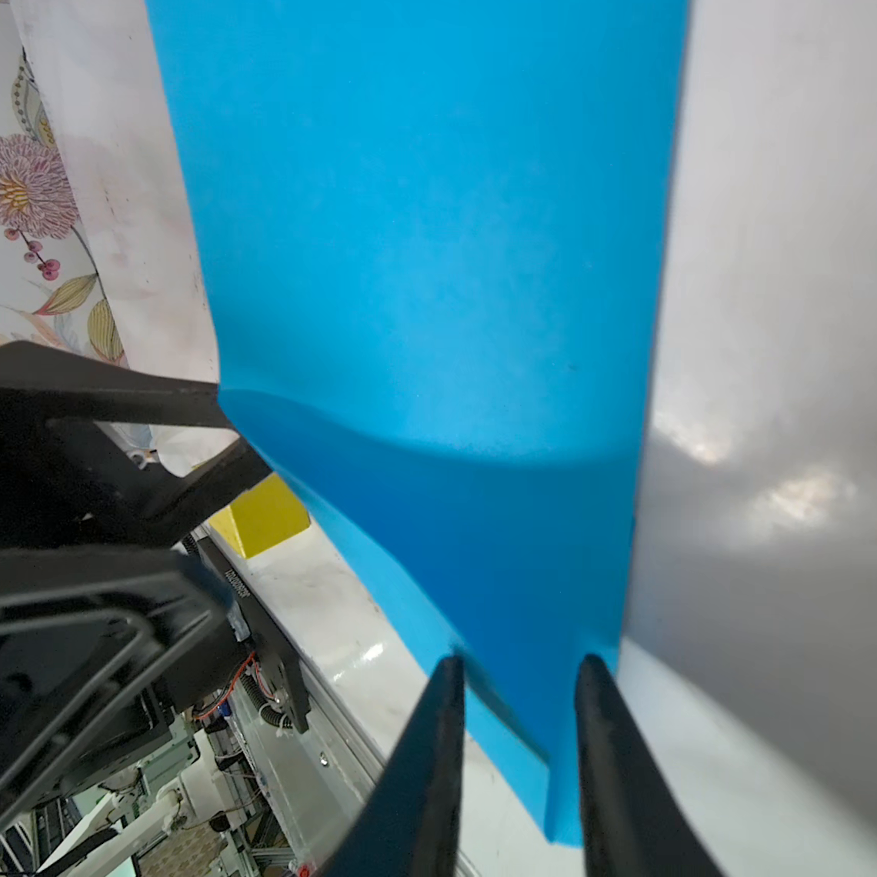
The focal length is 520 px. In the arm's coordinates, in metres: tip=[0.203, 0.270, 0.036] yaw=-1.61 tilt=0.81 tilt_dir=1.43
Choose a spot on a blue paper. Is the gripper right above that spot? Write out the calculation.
Blue paper: at (422, 115)
Where the gripper would land: (571, 630)
Error right in the image: about -0.014 m
Error up in the image: about 0.088 m
Image right, in the arm's axes = (cos(yaw), sin(yaw)) = (cos(-1.61), sin(-1.61)) = (-0.039, -0.999)
Image up, in the arm's axes = (-sin(yaw), cos(yaw)) = (0.999, -0.039)
Move = error right * image right + error up * image up = -0.014 * (-0.039, -0.999) + 0.088 * (0.999, -0.039) = (0.088, 0.011) m
New position = tip + move = (0.203, 0.270) + (0.088, 0.011) = (0.291, 0.281) m
Distance to move = sqrt(0.088^2 + 0.011^2) = 0.089 m
Lined up (within 0.02 m)? 0.089 >= 0.02, so no
